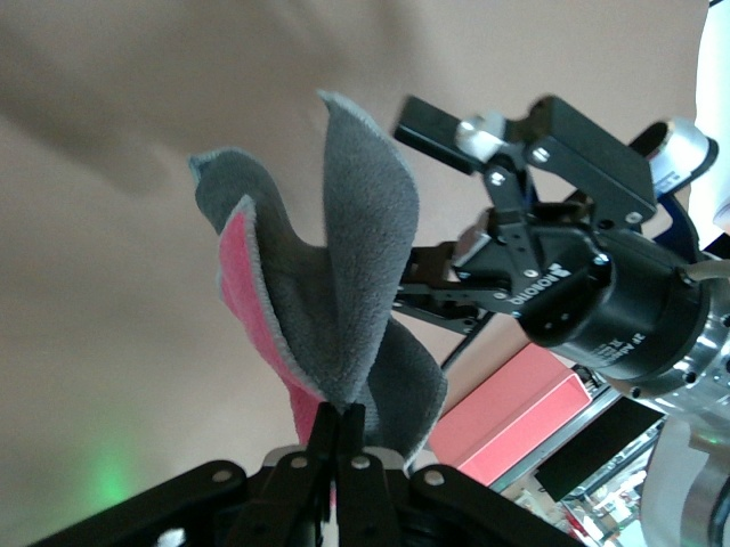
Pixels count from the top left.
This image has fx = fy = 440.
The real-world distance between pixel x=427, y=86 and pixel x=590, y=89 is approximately 236 millimeters.
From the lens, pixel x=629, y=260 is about 227 millimeters away.
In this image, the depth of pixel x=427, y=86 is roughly 410 millimeters.
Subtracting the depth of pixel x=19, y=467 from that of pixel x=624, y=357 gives -221 millimeters.
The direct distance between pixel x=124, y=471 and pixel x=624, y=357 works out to 573 millimeters.
